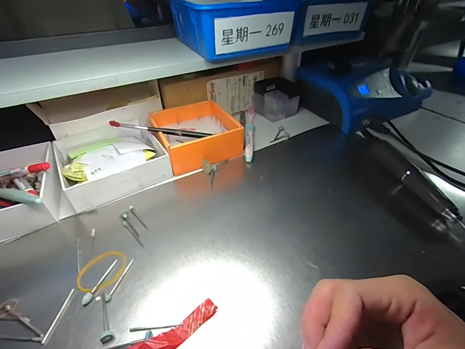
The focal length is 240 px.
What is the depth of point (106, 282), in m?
0.242
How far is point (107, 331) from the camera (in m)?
0.205
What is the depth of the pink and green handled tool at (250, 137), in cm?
45.1
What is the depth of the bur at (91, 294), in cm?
23.6
